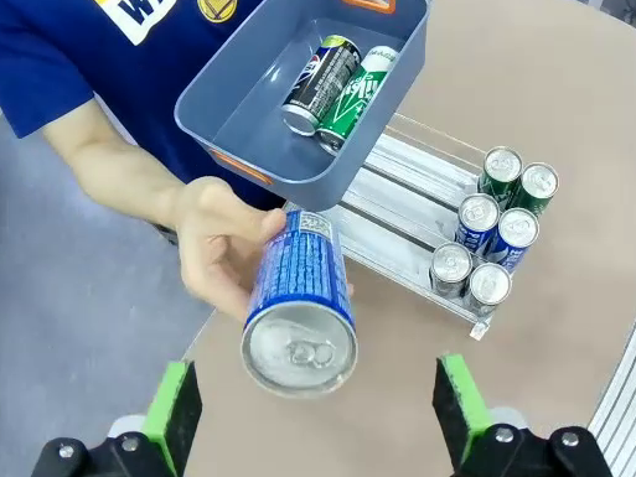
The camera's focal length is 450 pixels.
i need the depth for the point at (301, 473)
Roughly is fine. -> Around 0.61 m.
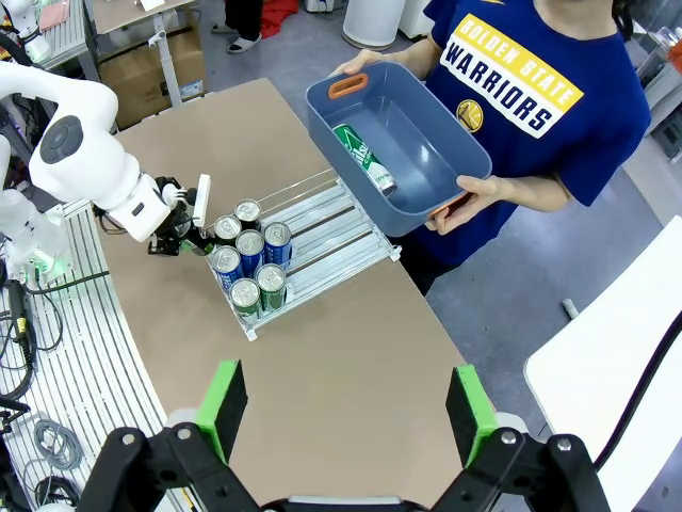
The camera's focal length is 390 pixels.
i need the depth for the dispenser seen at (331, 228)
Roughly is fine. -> Around 0.87 m.
